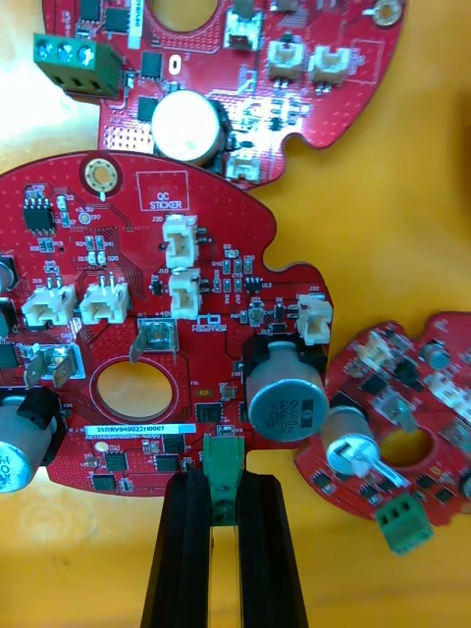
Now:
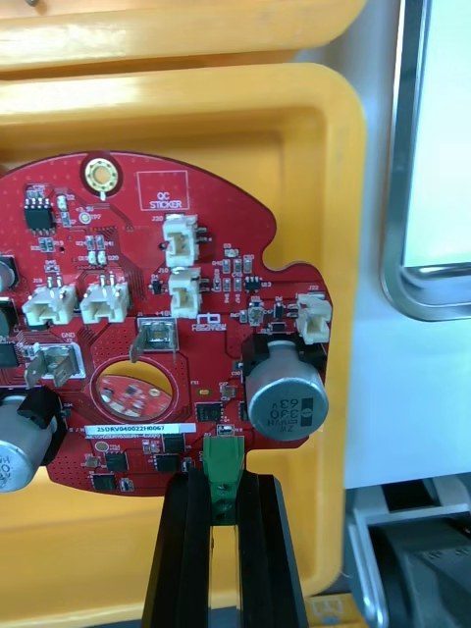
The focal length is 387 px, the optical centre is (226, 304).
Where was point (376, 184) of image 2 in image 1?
out of view
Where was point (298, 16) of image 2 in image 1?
out of view
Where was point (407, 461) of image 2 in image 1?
out of view
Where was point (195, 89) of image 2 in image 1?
out of view
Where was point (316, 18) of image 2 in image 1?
out of view
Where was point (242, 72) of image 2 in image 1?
out of view
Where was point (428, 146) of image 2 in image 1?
out of view
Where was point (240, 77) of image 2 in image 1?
out of view
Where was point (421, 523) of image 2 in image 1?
out of view
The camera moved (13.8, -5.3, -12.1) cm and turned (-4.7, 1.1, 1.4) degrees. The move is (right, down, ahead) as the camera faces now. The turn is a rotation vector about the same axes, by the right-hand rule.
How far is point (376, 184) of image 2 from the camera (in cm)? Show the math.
In image 1: out of view, so can't triangulate
Estimated depth ≈ 22.5 cm
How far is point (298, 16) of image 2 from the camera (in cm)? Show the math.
In image 1: out of view, so can't triangulate
Estimated depth ≈ 13.7 cm
